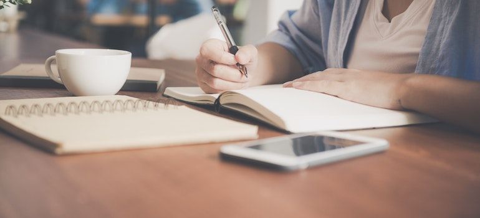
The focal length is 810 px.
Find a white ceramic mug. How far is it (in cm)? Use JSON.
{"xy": [90, 70], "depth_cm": 97.8}
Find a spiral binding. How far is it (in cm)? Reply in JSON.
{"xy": [89, 107], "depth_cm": 85.5}
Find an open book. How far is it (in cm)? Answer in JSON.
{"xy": [300, 109], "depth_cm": 88.1}
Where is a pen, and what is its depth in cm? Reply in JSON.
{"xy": [228, 38], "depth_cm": 106.2}
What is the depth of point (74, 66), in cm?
97.8
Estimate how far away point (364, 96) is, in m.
0.963
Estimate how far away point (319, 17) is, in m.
1.391
